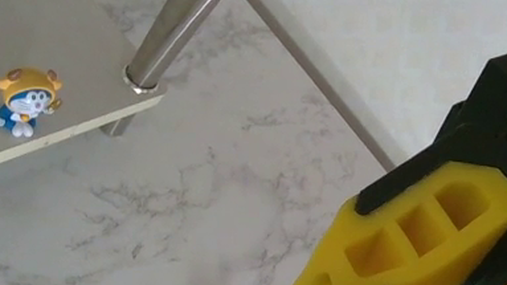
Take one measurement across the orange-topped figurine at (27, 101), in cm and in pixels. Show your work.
True span ≈ 3.3 cm
Endpoints: (3, 101), (60, 103)
Span in pixels = sqrt((60 - 3)^2 + (103 - 101)^2) = 57 px
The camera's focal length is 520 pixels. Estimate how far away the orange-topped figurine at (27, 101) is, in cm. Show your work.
Distance from the camera = focal length * true span / span in pixels = 520 * 3.3 / 57 = 30.1 cm
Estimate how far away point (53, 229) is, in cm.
38.1
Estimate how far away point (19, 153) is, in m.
0.335
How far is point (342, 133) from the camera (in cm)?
73.5
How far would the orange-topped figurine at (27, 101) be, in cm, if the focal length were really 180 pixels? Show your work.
Distance from the camera = focal length * true span / span in pixels = 180 * 3.3 / 57 = 10.4 cm
